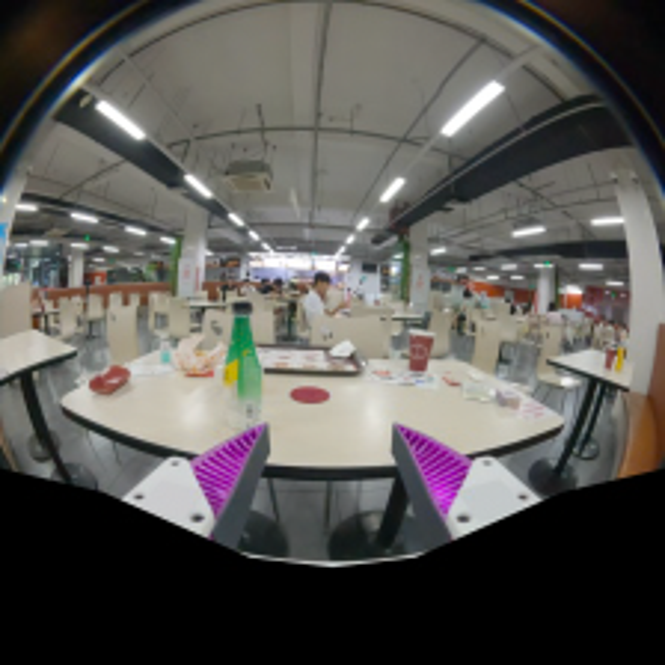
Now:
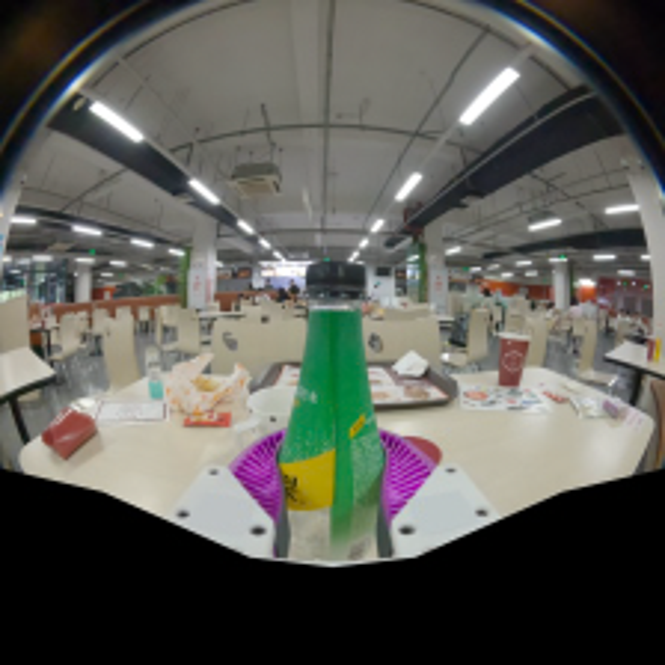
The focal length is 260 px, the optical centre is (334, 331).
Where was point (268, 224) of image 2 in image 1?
[258, 217]
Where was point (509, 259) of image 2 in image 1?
[494, 262]
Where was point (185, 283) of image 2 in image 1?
[175, 271]
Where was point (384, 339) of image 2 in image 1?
[333, 332]
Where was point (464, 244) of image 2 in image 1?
[450, 245]
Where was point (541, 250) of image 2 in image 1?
[527, 256]
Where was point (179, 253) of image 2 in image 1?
[170, 241]
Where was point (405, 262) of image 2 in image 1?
[390, 260]
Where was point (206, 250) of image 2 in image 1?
[197, 240]
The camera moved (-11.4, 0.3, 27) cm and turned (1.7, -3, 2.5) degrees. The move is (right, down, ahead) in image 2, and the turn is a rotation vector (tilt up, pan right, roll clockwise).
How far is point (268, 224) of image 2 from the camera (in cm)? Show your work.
Match in image 1: (258, 217)
Lens distortion: too large to triangulate
Depth by eye: about 689.7 cm
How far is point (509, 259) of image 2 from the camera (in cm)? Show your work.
Match in image 1: (494, 262)
Lens distortion: too large to triangulate
Depth by eye: about 656.1 cm
